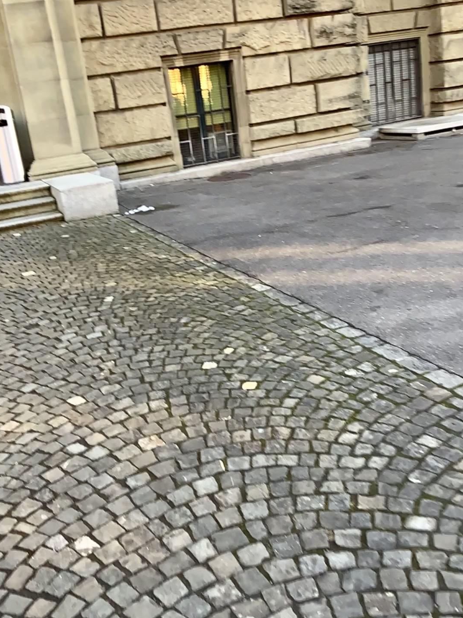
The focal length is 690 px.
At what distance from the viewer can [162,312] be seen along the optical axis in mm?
4489

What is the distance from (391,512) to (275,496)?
0.41 m

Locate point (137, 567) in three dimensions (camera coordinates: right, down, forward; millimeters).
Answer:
(-306, 835, 2226)

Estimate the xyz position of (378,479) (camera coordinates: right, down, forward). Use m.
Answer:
(0.53, 0.62, 2.51)

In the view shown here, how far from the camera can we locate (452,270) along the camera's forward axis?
4.65 m

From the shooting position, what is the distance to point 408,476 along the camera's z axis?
2509 mm

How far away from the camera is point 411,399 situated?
306 cm

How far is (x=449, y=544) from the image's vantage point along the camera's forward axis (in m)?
2.16

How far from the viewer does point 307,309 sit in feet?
14.0

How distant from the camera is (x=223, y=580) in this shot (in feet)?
6.98

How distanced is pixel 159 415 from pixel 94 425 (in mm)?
299

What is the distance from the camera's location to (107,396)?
3.41 m

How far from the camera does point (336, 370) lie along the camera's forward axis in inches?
134

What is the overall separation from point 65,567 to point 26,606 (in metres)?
0.18

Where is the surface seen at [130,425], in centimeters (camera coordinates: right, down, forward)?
(-46, 53, 311)

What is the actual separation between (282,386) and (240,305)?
1231 mm
